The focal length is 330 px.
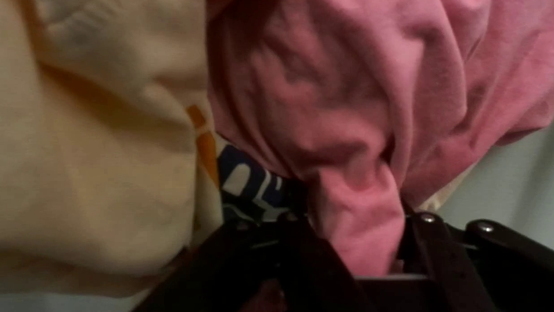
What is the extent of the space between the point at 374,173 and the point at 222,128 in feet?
0.209

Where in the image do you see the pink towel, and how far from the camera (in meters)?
[351, 107], 0.123 meters

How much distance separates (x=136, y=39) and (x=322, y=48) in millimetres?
64

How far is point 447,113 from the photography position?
0.123m

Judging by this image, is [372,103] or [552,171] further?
[552,171]

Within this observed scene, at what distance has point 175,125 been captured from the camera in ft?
0.323

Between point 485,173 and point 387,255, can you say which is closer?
point 387,255

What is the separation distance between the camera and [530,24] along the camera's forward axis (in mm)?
128

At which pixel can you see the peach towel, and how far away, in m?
(110, 173), 0.091 m

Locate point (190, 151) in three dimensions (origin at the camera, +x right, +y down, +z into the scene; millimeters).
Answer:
(-27, -1, 104)

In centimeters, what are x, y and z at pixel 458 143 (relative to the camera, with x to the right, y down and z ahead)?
(7.8, -0.5, 14.0)

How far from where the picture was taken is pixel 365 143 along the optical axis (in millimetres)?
123

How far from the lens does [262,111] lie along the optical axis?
0.426 feet

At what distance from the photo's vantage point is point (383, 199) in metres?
0.124

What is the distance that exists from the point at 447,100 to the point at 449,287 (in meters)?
0.069

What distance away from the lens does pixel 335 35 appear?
0.376 ft

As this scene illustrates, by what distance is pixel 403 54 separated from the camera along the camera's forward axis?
0.363 feet

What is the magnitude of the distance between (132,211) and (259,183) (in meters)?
0.050

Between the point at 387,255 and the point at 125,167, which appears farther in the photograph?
the point at 387,255
